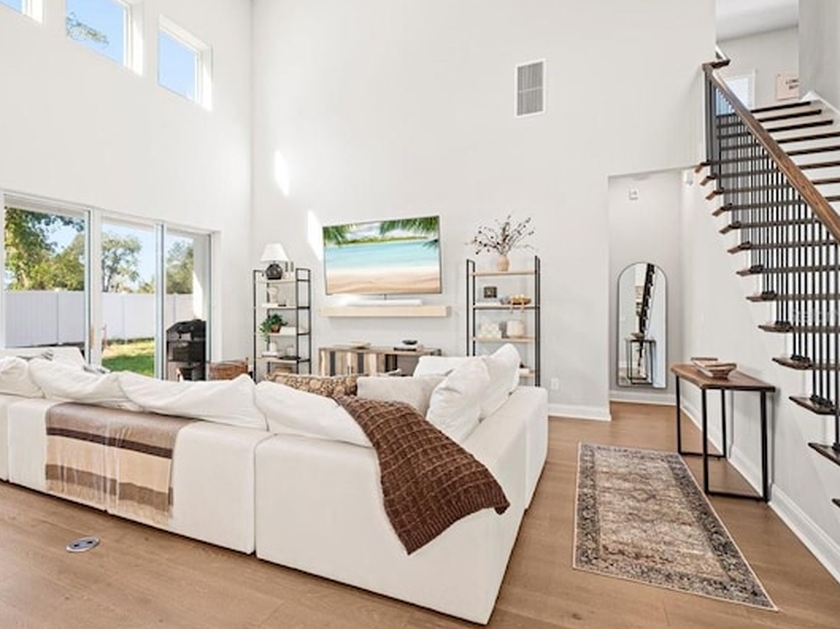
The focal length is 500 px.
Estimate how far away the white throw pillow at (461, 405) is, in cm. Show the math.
Opposite edges: (484, 361), (435, 427)
Real span ≈ 36.5 cm
Apparent span = sqrt((484 - 435)^2 + (427 - 361)^2) = 82 px
Depth = focal length * real span / apparent span = 500 * 36.5 / 82 = 222.6 cm
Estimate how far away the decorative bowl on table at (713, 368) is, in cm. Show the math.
Opposite edges: (690, 362), (736, 368)
Real span ≈ 30.9 cm
Apparent span = sqrt((736 - 690)^2 + (368 - 362)^2) = 46 px
Depth = focal length * real span / apparent span = 500 * 30.9 / 46 = 335.9 cm
